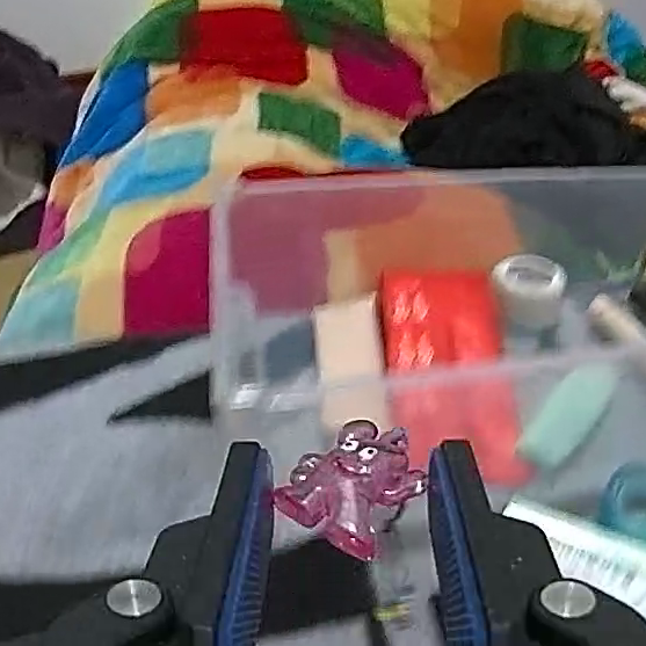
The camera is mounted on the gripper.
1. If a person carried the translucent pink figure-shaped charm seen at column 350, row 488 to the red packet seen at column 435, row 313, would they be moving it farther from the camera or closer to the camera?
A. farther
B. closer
A. farther
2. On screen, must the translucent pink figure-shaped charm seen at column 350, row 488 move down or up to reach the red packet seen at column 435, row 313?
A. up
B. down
A. up
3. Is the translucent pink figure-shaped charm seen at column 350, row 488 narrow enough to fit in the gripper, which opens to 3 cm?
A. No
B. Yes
B. Yes
